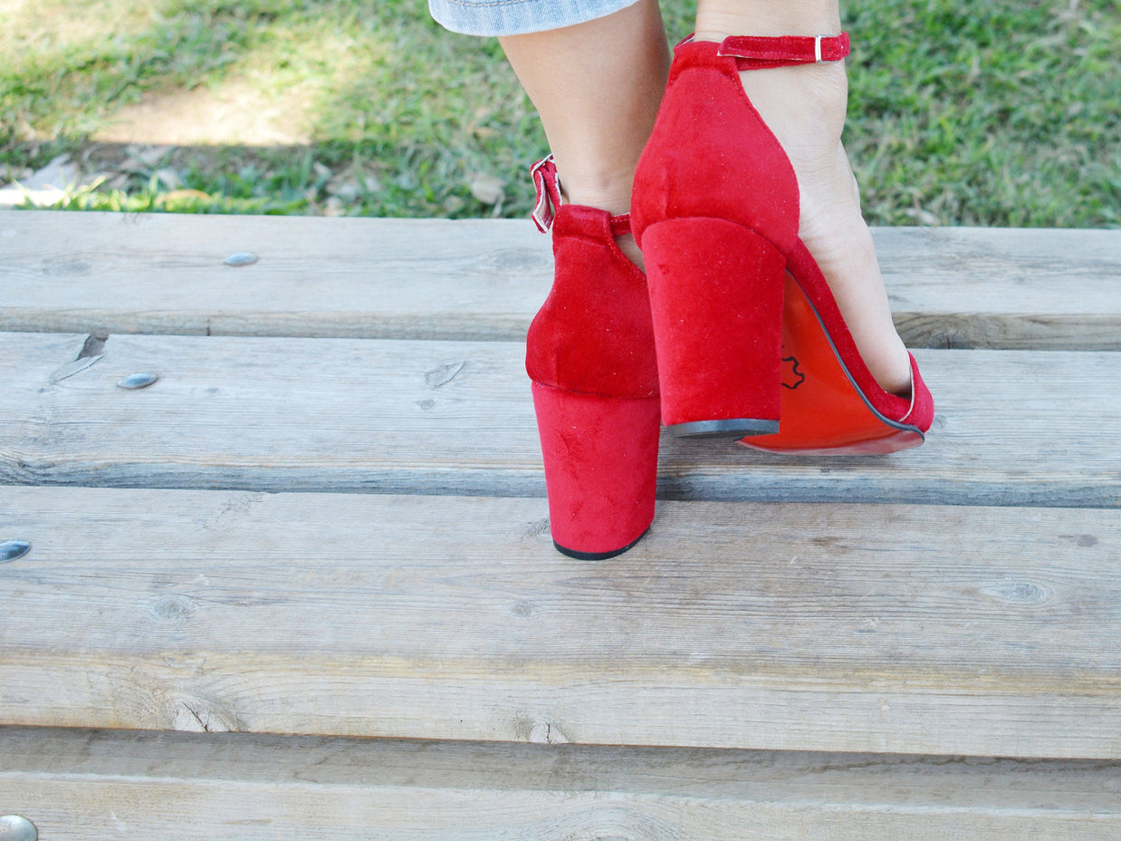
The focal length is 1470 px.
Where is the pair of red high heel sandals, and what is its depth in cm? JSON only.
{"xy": [696, 308], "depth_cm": 61.9}
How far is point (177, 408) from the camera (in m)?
0.777
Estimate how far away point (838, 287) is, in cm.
68.6
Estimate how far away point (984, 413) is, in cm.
75.7
